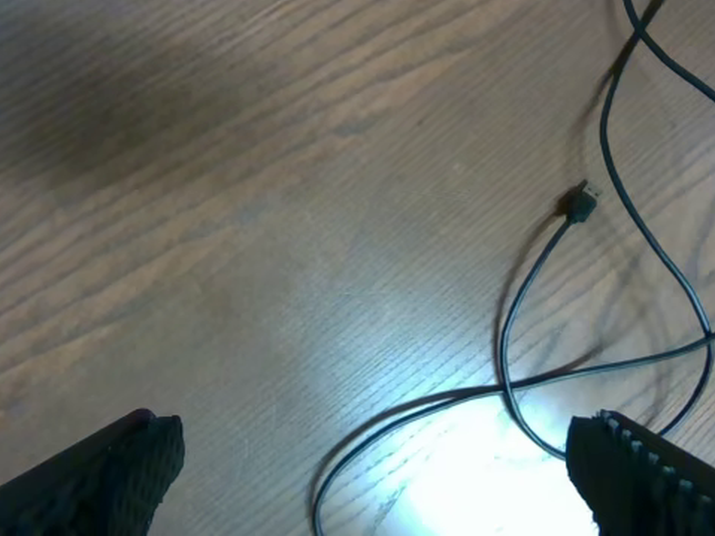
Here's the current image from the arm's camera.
Operator: Camera distance of the spot at pixel <136, 63> (centimeters)?
Robot: 28.1
Operator: How far off is the spot at pixel <39, 335> from whoever took this picture (centimeters)?
Robot: 27.1
Operator: Who is nearer to the camera, the spot at pixel <467, 112> or the spot at pixel <67, 459>?
Robot: spot at pixel <67, 459>
Operator: Say the depth of the spot at pixel <244, 414>. I need it in centimeters.
Robot: 28.8
Operator: What's the distance from my viewpoint to the spot at pixel <421, 199> (centimeters)?
Robot: 30.6
